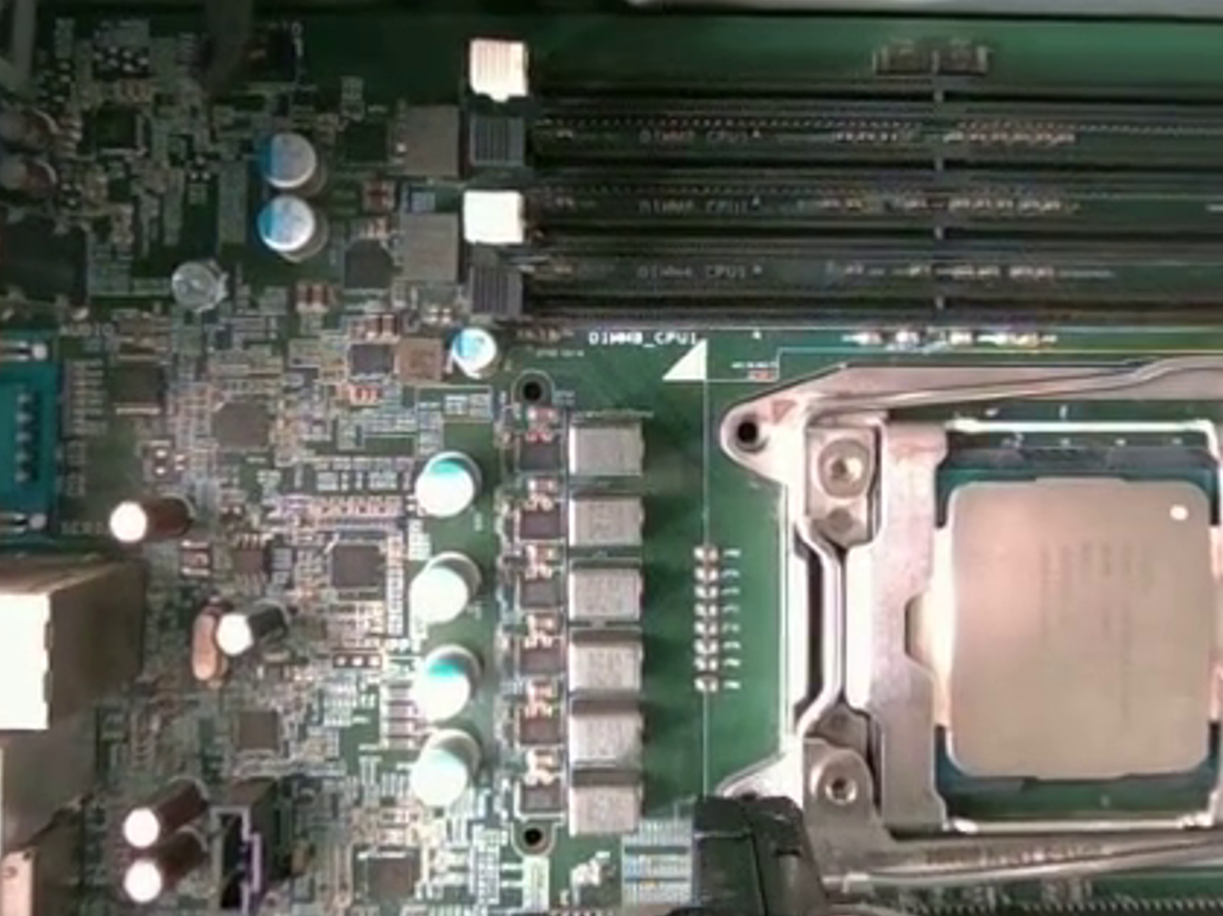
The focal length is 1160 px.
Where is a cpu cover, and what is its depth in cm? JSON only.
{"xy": [1061, 421], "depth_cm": 17.2}
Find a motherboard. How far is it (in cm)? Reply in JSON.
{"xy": [313, 532], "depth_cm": 17.1}
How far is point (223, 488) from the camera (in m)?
0.17
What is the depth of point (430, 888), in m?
0.17
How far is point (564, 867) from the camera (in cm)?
17.1
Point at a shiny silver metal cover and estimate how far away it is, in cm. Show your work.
Position in the image: (1061, 605)
Edges: (1072, 476), (1072, 780)
Size in the image = 780 − 476 = 304 px
Actual size ≈ 4.4 cm
Distance = focal length × actual size / size in the image = 1160 × 4.4 / 304 = 16.8 cm
